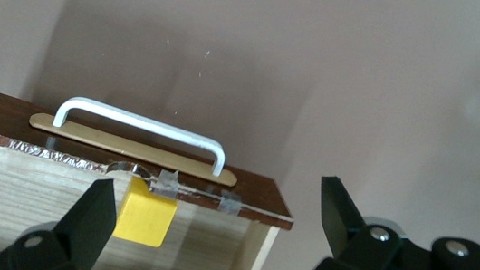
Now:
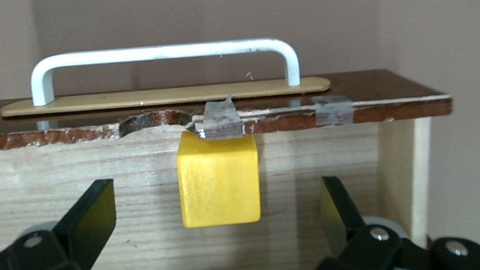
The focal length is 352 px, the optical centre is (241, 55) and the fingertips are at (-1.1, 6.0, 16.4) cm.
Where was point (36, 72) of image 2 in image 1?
[64, 105]
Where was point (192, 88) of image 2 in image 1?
[155, 150]
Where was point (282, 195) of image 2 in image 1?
[176, 232]
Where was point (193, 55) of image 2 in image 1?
[166, 135]
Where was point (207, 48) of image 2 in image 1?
[176, 133]
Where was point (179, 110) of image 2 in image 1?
[144, 168]
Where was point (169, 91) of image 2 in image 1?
[141, 147]
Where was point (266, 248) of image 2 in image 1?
[150, 263]
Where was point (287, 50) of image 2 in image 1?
[220, 154]
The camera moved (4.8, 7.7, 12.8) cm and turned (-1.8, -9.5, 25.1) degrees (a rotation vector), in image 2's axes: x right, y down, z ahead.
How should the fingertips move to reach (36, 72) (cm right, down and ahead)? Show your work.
Match in image 1: (64, 105)
Lens distortion: small
With the camera's turn undone = (64, 105) rotated by (1.8, 9.5, -25.1) degrees = (164, 145)
Disparity in x = 164 − 36 = 128 px
Pixels from centre = 164 − 241 = -77 px
Depth = (focal length × move right − pixels from centre × move ahead) / disparity = (352 × 4.8 − (-77) × 12.8) / 128 = (1689.6 − (-985.6)) / 128 = 2675.2 / 128 = 20.9 cm
Right of the camera = (x − centre x) × depth / focal length = (36 − 241) × 20.9 / 352 = -12.2 cm
Down from the camera = (y − centre y) × depth / focal length = (72 − 55) × 20.9 / 352 = 1.0 cm
From the fingertips = (right, down, depth) − fingertips = (-12.2, 1.0, 20.9) − (-1.1, 6.0, 16.4) = (-11.1, -5.0, 4.5) cm
Between the fingers? no
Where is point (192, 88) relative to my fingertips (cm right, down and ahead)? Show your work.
Match in image 1: (155, 150)
Lens distortion: small
With the camera's turn undone = (155, 150) rotated by (1.8, 9.5, -25.1) degrees = (258, 151)
Disparity in x = 258 − 192 = 66 px
Pixels from centre = 258 − 241 = 17 px
Depth = (focal length × move right − pixels from centre × move ahead) / disparity = (352 × 4.8 − 17 × 12.8) / 66 = (1689.6 − 217.6) / 66 = 1472 / 66 = 22.3 cm
Right of the camera = (x − centre x) × depth / focal length = (192 − 241) × 22.3 / 352 = -3.1 cm
Down from the camera = (y − centre y) × depth / focal length = (88 − 55) × 22.3 / 352 = 2.1 cm
From the fingertips = (right, down, depth) − fingertips = (-3.1, 2.1, 22.3) − (-1.1, 6.0, 16.4) = (-2.0, -3.9, 5.9) cm
Between the fingers? no
